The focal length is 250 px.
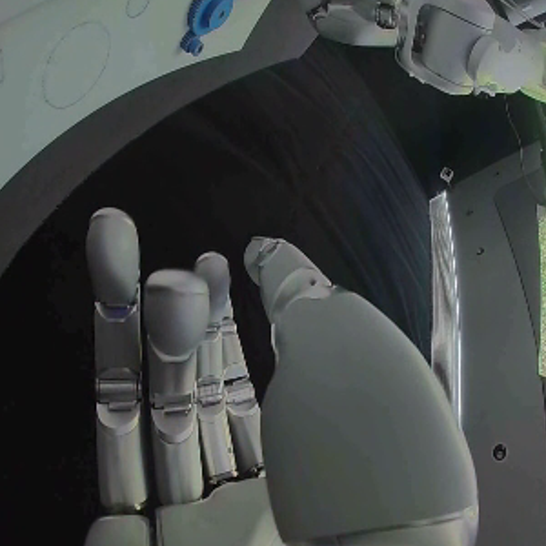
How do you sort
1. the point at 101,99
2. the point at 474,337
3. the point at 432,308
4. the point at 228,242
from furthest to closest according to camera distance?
1. the point at 432,308
2. the point at 474,337
3. the point at 228,242
4. the point at 101,99

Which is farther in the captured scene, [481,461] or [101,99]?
[481,461]

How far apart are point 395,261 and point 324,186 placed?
0.685 m

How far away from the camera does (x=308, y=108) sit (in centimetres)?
135.7

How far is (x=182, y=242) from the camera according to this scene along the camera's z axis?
0.635m

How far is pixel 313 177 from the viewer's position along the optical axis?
1138 mm

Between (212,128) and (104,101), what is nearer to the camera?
(104,101)

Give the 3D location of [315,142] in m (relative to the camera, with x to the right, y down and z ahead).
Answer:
(0.223, -0.568, 1.267)

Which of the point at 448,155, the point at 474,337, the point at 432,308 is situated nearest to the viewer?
the point at 474,337

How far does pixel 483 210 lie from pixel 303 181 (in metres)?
2.294

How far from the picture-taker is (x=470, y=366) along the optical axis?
125.7 cm

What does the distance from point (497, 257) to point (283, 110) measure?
192.1 centimetres

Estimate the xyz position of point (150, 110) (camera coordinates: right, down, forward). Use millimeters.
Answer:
(-165, -185, 294)

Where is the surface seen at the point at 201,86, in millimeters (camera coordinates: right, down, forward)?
(-120, -258, 374)

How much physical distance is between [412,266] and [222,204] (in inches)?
59.55

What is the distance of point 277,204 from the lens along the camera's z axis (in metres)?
0.918

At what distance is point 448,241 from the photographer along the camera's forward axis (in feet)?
7.364

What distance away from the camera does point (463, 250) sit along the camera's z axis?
6.526ft

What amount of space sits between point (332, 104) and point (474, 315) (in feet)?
5.337

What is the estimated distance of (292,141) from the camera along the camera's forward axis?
1126 mm

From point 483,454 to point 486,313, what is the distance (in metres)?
0.864

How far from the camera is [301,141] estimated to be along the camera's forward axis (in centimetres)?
117.7
